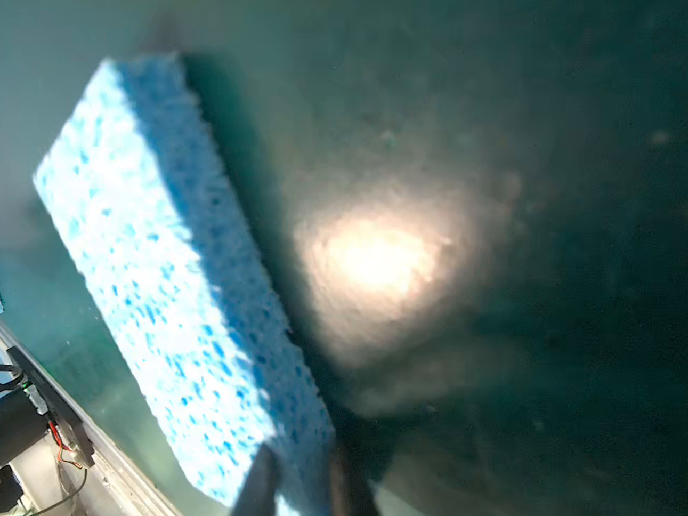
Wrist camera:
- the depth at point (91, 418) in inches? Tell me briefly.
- It's roughly 12 in from the lens.
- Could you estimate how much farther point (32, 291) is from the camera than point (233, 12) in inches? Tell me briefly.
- Point (32, 291) is farther by 7 in.
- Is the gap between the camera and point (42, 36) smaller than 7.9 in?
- yes
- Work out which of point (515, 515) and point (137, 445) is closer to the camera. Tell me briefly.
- Going with point (515, 515).
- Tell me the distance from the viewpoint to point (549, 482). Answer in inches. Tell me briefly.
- It's roughly 3 in from the lens.
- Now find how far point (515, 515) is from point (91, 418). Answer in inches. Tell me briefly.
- 14 in
